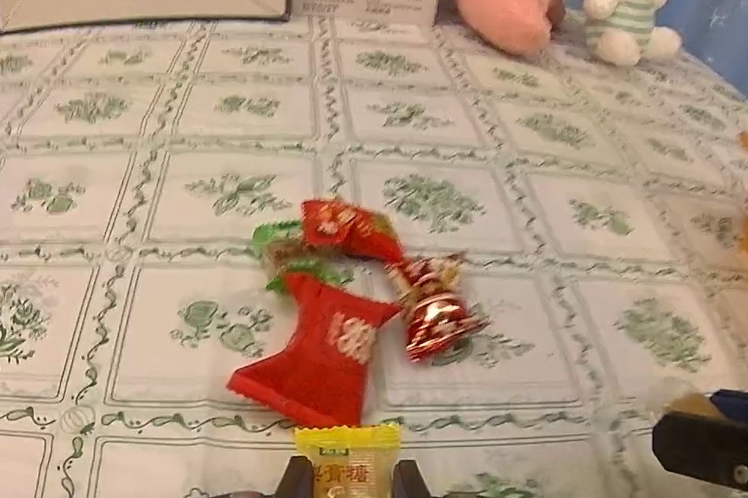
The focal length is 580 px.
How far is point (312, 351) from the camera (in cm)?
19.9
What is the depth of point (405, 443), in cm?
20.5
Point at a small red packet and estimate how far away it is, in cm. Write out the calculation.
Pixel: (347, 226)
Opposite edges: (303, 218), (397, 239)
Size in pixels = sqrt((397 - 303)^2 + (239 - 218)^2) = 96 px
Actual size: about 4.3 cm
Distance from the camera = focal length * actual size / size in pixels = 580 * 4.3 / 96 = 26.0 cm
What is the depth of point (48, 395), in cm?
19.7
